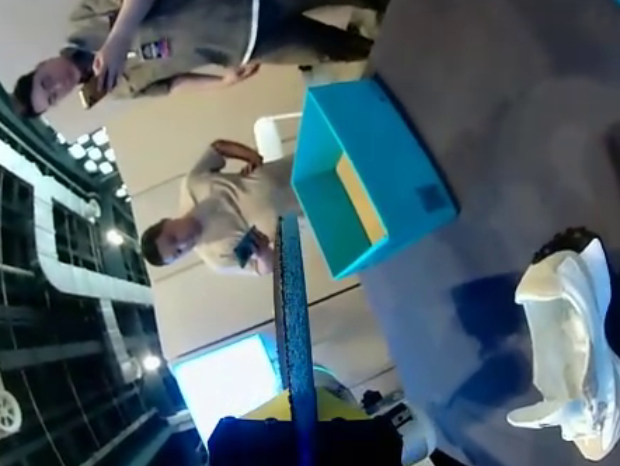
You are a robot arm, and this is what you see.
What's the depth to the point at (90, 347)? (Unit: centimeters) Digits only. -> 397.4
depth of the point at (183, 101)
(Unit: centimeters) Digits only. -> 224.1
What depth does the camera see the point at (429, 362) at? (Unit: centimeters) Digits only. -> 67.0
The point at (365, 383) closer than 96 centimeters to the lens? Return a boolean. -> false
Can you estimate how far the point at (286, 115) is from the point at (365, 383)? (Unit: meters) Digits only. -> 2.017
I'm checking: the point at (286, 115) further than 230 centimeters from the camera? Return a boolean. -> false
